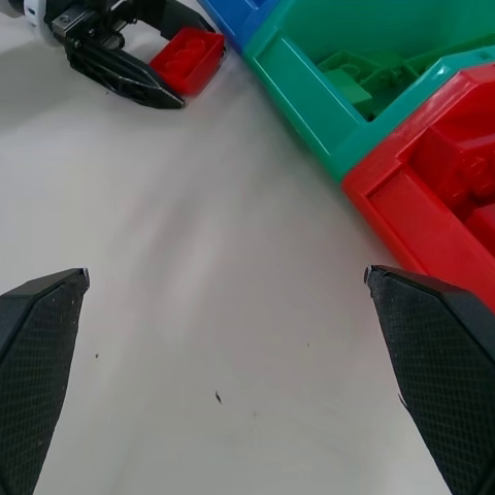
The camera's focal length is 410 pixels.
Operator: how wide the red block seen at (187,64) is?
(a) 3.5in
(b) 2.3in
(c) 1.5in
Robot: c
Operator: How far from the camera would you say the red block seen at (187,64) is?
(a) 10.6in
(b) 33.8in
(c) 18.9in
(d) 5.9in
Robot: a
